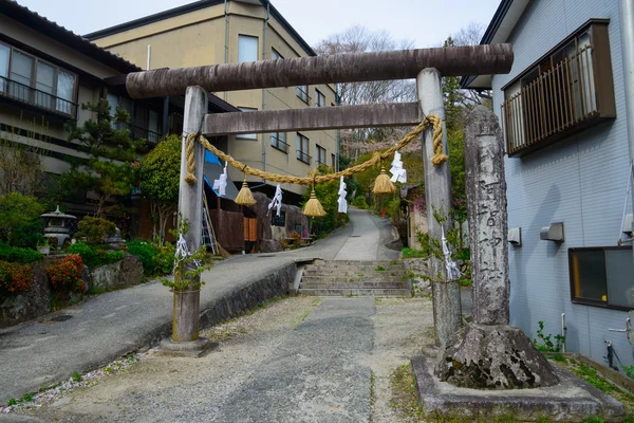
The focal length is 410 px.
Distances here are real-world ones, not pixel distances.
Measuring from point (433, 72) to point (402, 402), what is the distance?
4555mm

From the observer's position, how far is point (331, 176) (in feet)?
20.9

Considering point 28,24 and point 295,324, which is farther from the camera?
point 28,24

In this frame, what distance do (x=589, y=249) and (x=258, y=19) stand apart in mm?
18951

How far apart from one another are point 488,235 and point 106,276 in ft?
30.1

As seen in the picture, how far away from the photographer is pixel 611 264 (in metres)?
5.99

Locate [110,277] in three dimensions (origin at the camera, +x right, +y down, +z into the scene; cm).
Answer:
(-518, 166, 1031)

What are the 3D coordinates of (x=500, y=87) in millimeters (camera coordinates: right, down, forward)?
(4292, -2907, 9633)

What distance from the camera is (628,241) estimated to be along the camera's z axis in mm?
5262

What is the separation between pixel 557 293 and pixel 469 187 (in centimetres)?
394

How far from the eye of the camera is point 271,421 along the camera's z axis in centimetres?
398

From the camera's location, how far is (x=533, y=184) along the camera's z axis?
815cm

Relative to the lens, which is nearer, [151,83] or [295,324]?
[151,83]

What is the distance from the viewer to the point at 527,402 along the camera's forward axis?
376cm

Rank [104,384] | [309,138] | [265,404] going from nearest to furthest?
[265,404]
[104,384]
[309,138]

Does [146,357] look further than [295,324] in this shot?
No

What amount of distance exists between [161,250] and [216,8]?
17.4 metres

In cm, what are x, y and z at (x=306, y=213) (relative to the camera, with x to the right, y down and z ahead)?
(-17, 3, 681)

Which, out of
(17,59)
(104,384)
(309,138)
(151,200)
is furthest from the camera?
(309,138)

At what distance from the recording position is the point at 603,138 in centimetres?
608

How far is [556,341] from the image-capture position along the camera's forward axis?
23.6 feet

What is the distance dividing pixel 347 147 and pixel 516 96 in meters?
31.5

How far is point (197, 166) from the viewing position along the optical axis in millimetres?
6906
